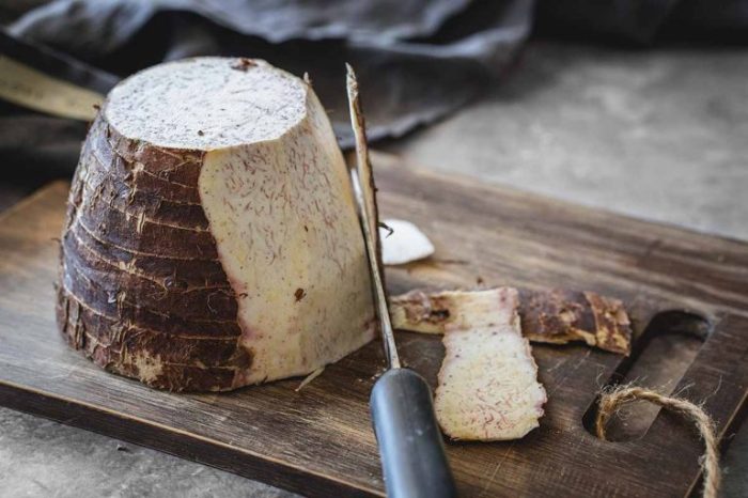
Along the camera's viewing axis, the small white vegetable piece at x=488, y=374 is 63 centimetres out.
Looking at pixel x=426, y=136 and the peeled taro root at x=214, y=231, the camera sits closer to the peeled taro root at x=214, y=231.
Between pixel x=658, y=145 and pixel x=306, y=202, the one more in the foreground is pixel x=306, y=202.
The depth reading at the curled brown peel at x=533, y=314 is 67 centimetres.
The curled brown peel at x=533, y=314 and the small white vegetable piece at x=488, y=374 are 5 centimetres apart.
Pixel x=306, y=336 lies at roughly 64 centimetres from the camera.
